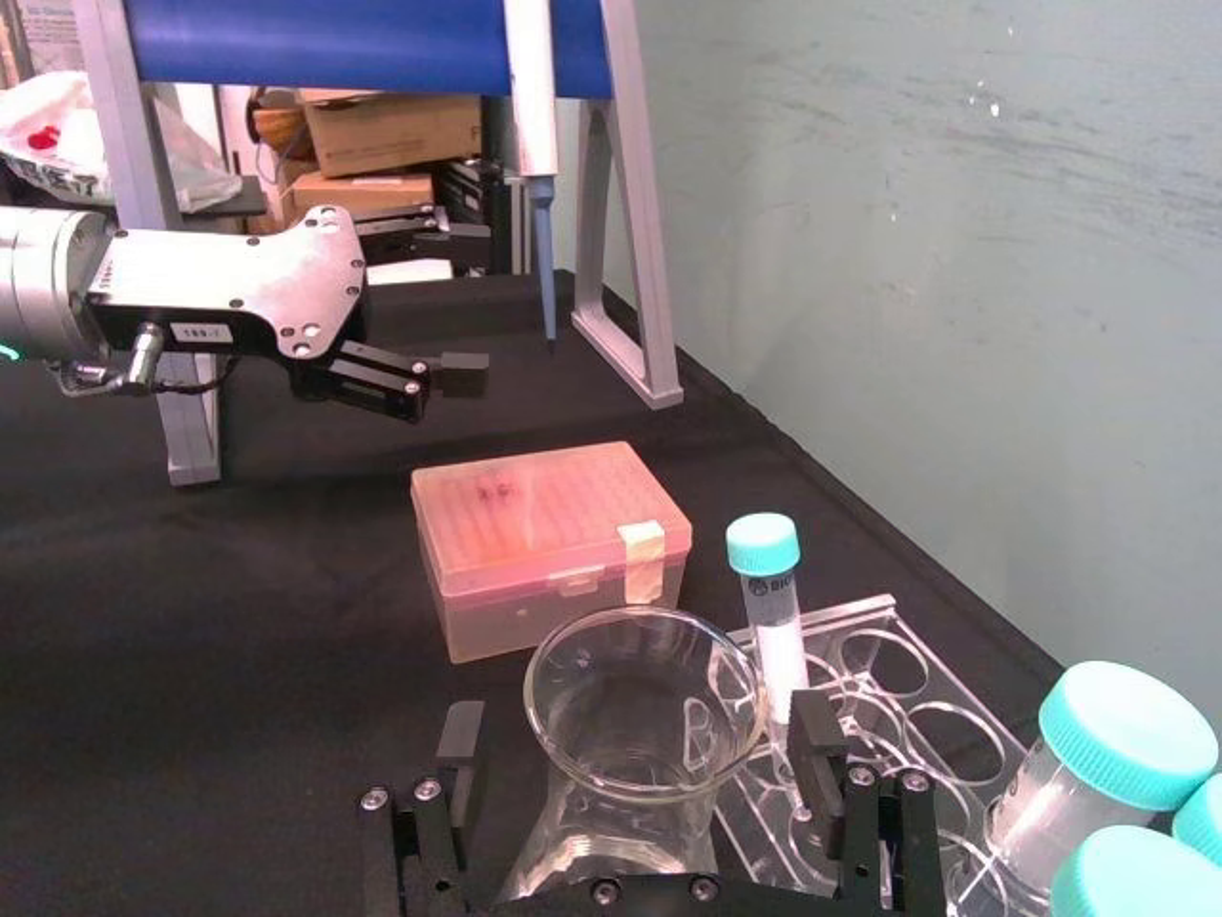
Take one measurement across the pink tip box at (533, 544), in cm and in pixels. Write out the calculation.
Physical size ≈ 11.9 cm
Endpoints: (425, 569), (681, 511)
Size in pixels = √((681 − 425)² + (569 − 511)²) = 262 px
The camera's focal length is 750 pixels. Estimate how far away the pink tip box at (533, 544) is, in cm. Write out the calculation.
Depth = focal length × physical size ÷ size in pixels = 750 × 11.9 ÷ 262 = 34.1 cm
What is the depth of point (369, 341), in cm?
61.0
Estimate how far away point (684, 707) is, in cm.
16.1
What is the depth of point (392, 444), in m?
0.482
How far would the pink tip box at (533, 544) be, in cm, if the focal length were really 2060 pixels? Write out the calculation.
Depth = focal length × physical size ÷ size in pixels = 2060 × 11.9 ÷ 262 = 93.6 cm
